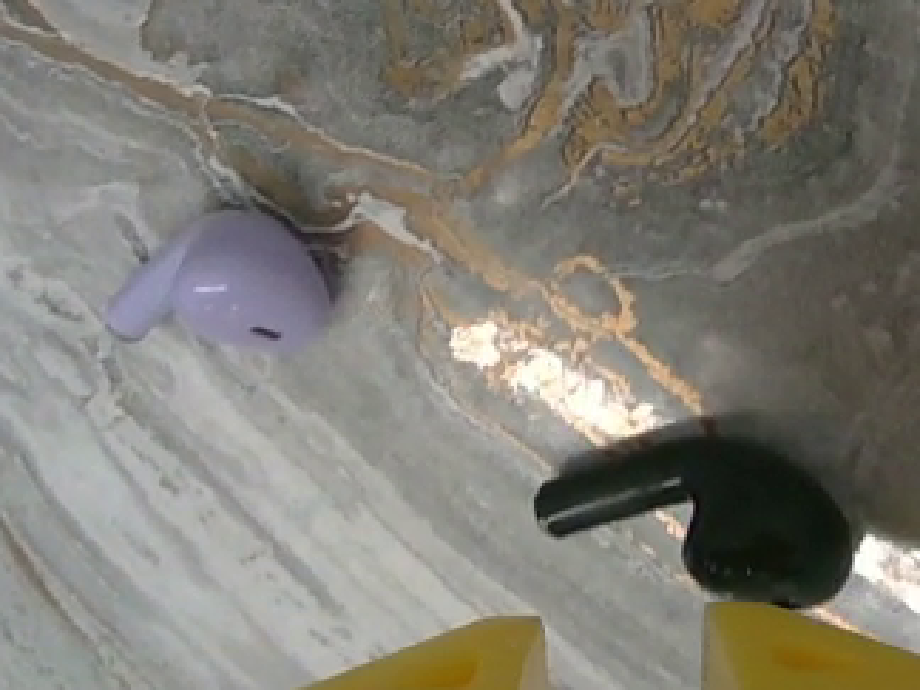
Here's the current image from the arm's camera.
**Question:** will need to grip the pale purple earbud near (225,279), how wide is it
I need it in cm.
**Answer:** 1.4 cm

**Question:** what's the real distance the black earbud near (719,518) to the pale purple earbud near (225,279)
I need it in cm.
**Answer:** 5.7 cm

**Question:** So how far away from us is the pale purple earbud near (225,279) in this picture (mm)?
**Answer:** 117 mm

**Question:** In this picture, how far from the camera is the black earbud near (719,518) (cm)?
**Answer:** 10.6 cm

